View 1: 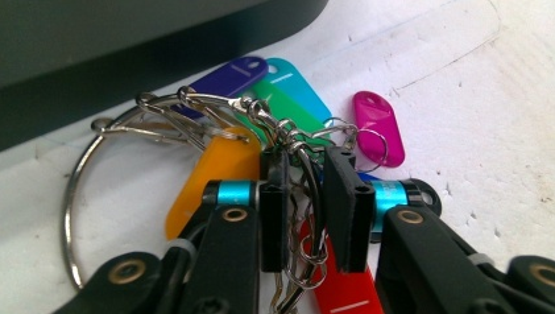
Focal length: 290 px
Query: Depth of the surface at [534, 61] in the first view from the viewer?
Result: 7.5 inches
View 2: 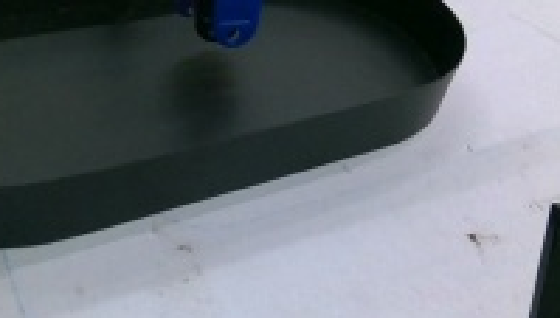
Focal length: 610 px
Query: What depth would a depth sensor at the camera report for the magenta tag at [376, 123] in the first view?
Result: 5.4 inches
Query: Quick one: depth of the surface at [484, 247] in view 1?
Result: 5.2 inches
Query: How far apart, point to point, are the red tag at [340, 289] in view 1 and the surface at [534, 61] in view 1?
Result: 8.3 inches
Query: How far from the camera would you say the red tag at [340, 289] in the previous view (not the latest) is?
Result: 3.6 inches
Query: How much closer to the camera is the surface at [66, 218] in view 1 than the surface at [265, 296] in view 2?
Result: 4.4 inches
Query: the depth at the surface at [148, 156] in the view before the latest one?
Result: 4.5 inches
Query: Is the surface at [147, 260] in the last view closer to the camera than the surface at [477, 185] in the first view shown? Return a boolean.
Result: False
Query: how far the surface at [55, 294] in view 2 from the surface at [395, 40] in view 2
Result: 9.7 inches
